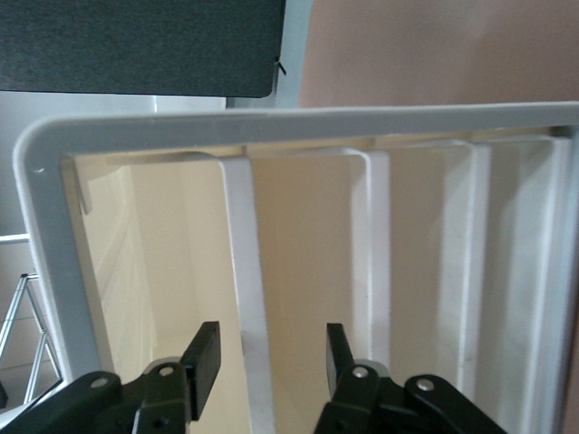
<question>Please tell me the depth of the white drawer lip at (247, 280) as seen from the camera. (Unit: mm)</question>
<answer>148 mm</answer>
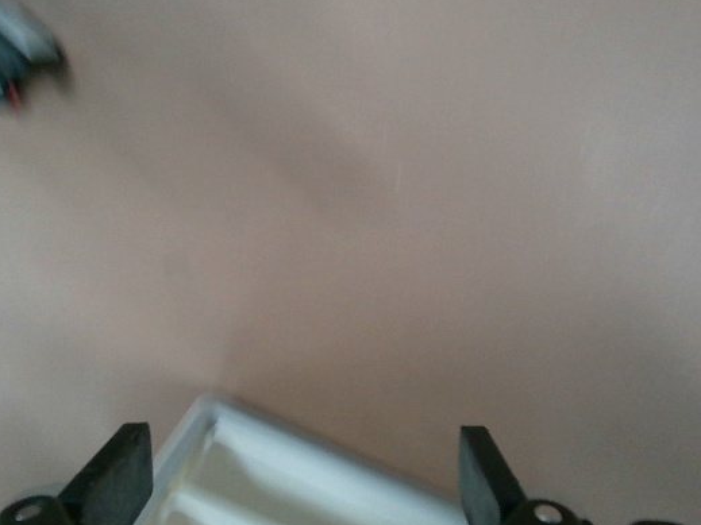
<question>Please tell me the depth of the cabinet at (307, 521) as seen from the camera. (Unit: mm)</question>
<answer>387 mm</answer>
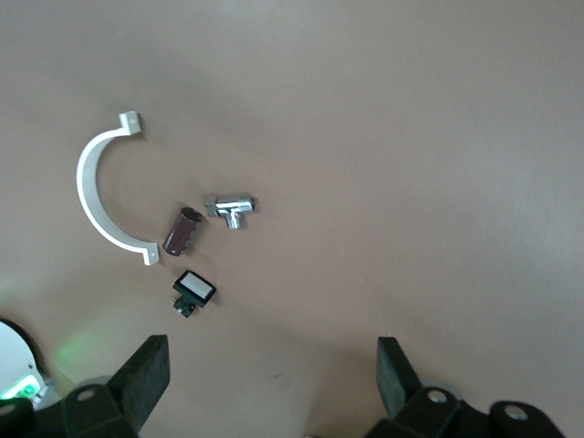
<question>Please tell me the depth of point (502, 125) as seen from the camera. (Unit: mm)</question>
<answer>367 mm</answer>
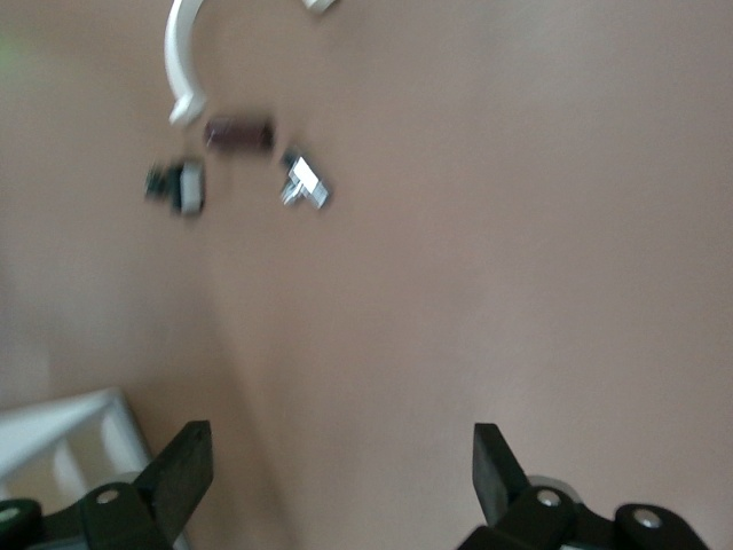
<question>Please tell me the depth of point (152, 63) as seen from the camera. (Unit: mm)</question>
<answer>446 mm</answer>
